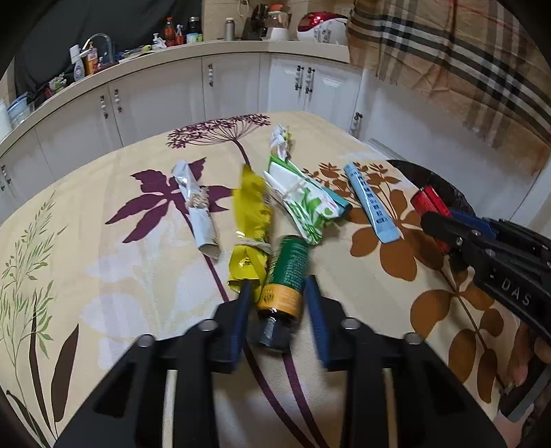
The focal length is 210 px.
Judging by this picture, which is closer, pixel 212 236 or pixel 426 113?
pixel 212 236

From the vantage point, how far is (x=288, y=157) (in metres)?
0.237

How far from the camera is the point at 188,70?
712 millimetres

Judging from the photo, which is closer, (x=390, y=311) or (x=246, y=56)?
(x=390, y=311)

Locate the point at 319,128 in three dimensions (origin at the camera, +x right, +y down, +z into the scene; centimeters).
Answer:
(6.9, -15.3, 31.1)

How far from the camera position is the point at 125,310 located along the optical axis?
4.31 inches

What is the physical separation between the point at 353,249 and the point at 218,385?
0.435 ft

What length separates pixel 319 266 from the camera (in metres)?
0.145

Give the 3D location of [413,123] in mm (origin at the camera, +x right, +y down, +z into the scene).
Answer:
(382, -284, 451)

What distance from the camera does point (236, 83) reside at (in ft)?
2.882

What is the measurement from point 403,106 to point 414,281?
55.6 centimetres

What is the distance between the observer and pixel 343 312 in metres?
0.087

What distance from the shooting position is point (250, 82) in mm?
909

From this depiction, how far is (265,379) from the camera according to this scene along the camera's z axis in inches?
3.66

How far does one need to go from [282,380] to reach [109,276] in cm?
14.4

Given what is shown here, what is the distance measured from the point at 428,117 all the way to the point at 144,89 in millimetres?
1055

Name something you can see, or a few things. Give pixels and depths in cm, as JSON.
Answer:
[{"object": "yellow wrapper", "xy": [251, 221], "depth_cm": 14.2}, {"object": "flowered tablecloth", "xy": [120, 270], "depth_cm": 13.0}, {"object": "silver wrapper", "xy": [198, 207], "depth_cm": 16.0}, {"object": "light blue tube", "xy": [371, 204], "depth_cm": 17.7}]

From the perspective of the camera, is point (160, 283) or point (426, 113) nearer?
point (160, 283)
